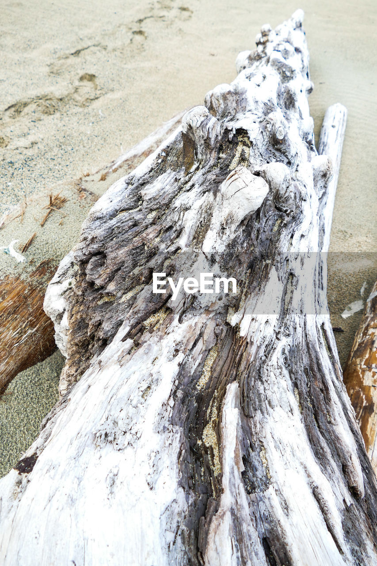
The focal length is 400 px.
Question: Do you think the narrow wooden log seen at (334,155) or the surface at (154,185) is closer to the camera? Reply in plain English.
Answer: In this photo, of the narrow wooden log seen at (334,155) and the surface at (154,185), the one closer to the camera is the surface at (154,185).

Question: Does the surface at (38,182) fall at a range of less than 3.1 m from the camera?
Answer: yes

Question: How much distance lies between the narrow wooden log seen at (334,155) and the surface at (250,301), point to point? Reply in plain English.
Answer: Between the narrow wooden log seen at (334,155) and the surface at (250,301), the distance is 1.22 m.

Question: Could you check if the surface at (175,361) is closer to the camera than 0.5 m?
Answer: no

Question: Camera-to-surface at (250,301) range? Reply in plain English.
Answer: The camera sees the surface at (250,301) at a depth of 1.09 m.

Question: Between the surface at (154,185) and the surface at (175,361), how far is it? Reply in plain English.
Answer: In the real scene, the surface at (175,361) and the surface at (154,185) are separated by 0.54 m, point to point.

